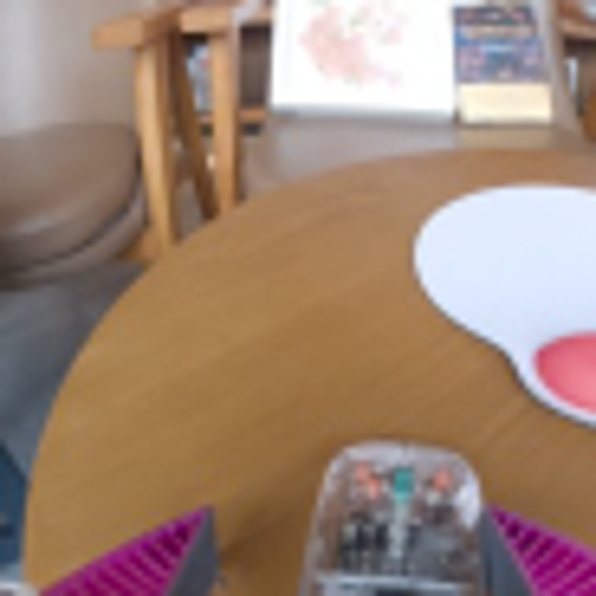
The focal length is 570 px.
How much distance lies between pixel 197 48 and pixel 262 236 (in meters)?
1.570

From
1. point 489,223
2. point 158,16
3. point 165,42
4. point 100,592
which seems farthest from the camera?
point 165,42

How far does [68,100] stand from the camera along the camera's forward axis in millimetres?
971

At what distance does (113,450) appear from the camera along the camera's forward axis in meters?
0.247

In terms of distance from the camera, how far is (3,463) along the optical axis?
1.856 ft

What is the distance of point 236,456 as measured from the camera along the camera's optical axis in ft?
0.790

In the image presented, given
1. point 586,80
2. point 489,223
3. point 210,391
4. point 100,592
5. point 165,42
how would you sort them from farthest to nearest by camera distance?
point 586,80, point 165,42, point 489,223, point 210,391, point 100,592

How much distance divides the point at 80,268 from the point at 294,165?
315 millimetres

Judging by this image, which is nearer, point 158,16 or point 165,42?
point 158,16

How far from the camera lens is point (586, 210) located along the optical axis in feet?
1.297

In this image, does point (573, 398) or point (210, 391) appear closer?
point (573, 398)

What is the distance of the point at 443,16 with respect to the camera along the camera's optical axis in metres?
0.841

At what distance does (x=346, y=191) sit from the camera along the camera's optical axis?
43.7 centimetres

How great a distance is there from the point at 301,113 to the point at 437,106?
21.6cm

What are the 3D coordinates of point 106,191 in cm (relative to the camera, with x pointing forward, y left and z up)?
(73.2, 26.1, 14.4)

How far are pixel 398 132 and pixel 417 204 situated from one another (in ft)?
1.392

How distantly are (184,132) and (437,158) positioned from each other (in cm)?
84.2

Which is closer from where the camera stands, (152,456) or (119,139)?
(152,456)

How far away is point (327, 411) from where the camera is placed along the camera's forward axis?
25.9cm

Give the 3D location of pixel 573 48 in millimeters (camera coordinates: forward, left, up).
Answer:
(1756, -986, 923)

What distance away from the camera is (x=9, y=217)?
663mm

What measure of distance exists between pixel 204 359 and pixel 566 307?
8.14 inches

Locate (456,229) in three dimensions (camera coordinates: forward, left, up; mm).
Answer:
(378, -108, 47)
